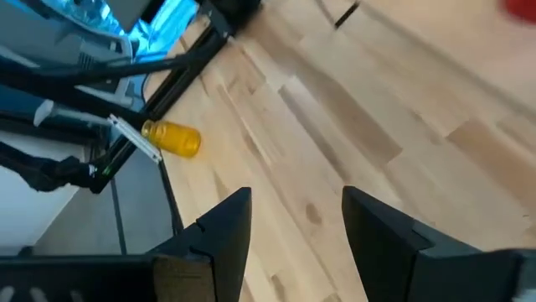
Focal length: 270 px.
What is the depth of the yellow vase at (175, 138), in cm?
52.2
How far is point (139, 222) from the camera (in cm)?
208.9
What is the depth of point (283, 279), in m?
0.398
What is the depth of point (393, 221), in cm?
7.4
